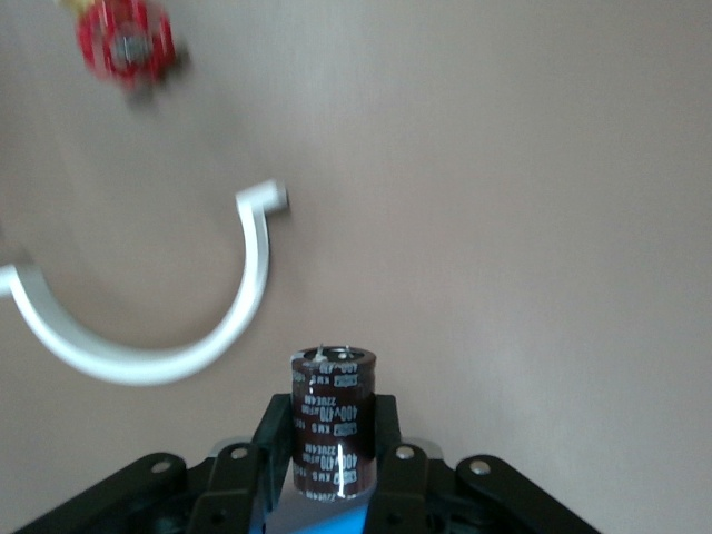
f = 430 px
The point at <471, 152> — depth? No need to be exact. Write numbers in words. Twenty-seven centimetres.
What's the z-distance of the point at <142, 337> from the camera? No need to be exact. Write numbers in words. Twenty-nine centimetres.
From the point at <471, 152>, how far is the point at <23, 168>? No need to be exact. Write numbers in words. Twenty-nine centimetres.
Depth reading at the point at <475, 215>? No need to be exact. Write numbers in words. Twenty-seven centimetres.
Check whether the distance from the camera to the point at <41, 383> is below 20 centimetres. No.
